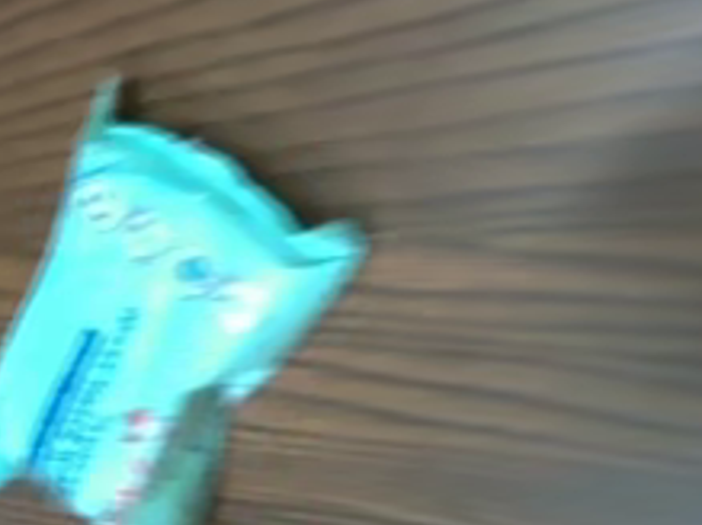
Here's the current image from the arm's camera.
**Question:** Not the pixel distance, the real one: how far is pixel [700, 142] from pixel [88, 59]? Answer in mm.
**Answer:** approx. 156 millimetres

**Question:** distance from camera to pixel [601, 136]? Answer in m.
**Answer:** approx. 0.220 metres

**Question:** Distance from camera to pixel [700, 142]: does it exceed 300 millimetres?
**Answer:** no

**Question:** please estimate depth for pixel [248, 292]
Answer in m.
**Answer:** approx. 0.241 metres

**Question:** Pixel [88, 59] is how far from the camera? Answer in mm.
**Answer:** approx. 276 millimetres

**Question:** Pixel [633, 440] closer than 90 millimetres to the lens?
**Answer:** no

